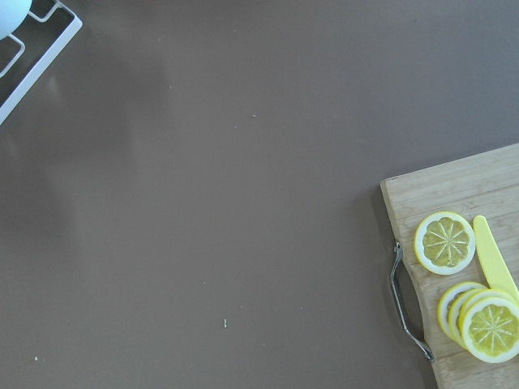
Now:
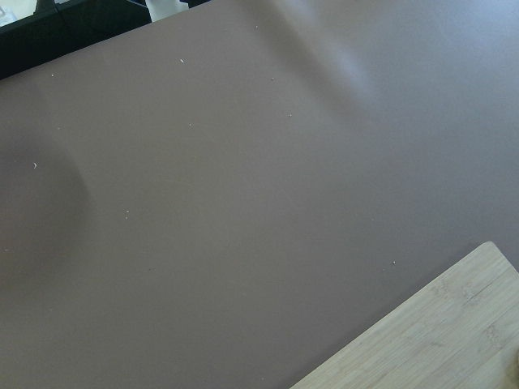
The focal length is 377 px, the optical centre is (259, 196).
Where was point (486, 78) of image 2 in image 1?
out of view
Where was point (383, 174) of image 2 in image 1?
out of view
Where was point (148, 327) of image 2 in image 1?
[319, 74]
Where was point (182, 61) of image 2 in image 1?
out of view
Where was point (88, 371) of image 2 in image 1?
[257, 94]
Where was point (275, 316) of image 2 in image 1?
[441, 101]
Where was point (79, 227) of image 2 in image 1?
out of view
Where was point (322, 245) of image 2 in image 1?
[508, 51]
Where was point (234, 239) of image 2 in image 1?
[421, 17]
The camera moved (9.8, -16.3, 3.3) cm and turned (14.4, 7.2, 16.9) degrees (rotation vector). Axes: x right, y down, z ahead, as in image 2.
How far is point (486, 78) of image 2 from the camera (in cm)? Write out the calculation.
Same point in image 1: out of view, so can't triangulate
Depth by eye ≈ 51.0 cm
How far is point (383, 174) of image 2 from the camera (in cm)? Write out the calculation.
Same point in image 1: out of view, so can't triangulate
Depth by eye ≈ 45.2 cm
